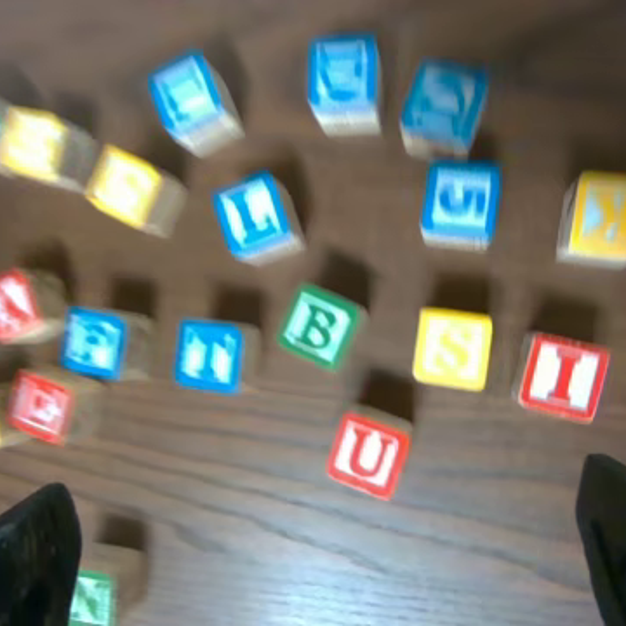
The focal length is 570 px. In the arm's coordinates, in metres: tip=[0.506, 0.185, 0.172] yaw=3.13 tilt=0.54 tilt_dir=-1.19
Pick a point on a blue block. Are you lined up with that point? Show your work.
Blue block: pixel (213, 339)
Spot straight below the gripper: (396, 406)
Error right in the image ≈ -0.082 m
Error up in the image ≈ 0.032 m
Image right, in the arm's axes = (cos(yaw), sin(yaw)) = (cos(3.13), sin(3.13)) = (-1.000, 0.012)
Image up, in the arm's axes = (-sin(yaw), cos(yaw)) = (-0.012, -1.000)
Move = error right × image right + error up × image up = -0.082 × (-1.000, 0.012) + 0.032 × (-0.012, -1.000) = (0.082, -0.033) m
New position = tip + move = (0.506, 0.185) + (0.082, -0.033) = (0.588, 0.152) m
Distance to move = √(0.082² + (-0.033)²) = 0.088 m
Lined up (within 0.02 m)? 0.088 ≥ 0.02, so no
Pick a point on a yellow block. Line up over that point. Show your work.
Yellow block: pixel (614, 197)
Spot straight below the gripper: (396, 406)
Error right in the image ≈ 0.090 m
Error up in the image ≈ 0.089 m
Image right, in the arm's axes = (cos(yaw), sin(yaw)) = (cos(3.13), sin(3.13)) = (-1.000, 0.012)
Image up, in the arm's axes = (-sin(yaw), cos(yaw)) = (-0.012, -1.000)
Move = error right × image right + error up × image up = 0.090 × (-1.000, 0.012) + 0.089 × (-0.012, -1.000) = (-0.091, -0.088) m
New position = tip + move = (0.506, 0.185) + (-0.091, -0.088) = (0.415, 0.097) m
Distance to move = √((-0.091)² + (-0.088)²) = 0.127 m
Already lined up (within 0.02 m)? 0.127 ≥ 0.02, so no
